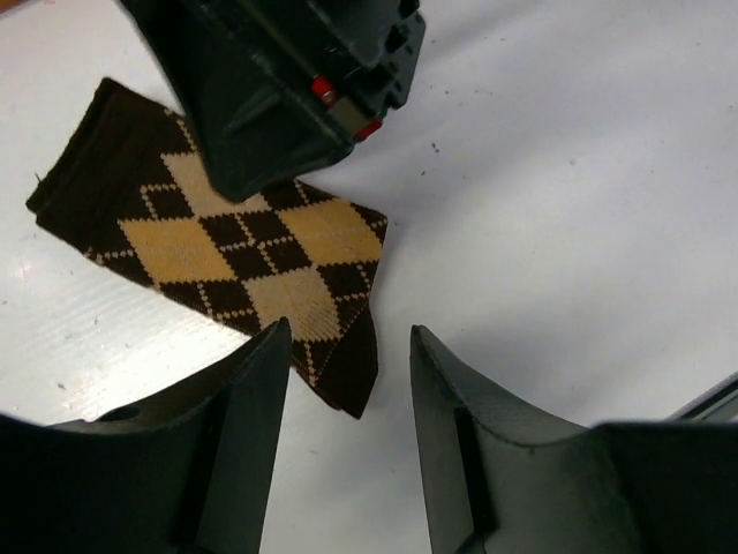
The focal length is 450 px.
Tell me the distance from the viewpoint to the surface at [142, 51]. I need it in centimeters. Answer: Approximately 24.5 centimeters.
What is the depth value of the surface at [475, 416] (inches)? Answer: Its depth is about 3.0 inches.
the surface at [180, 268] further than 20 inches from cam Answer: No.
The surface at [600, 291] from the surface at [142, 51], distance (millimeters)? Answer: About 278 millimeters.
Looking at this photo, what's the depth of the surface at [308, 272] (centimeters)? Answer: Its depth is about 21.7 centimeters.
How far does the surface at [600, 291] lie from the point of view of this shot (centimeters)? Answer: About 23.4 centimeters from the camera.
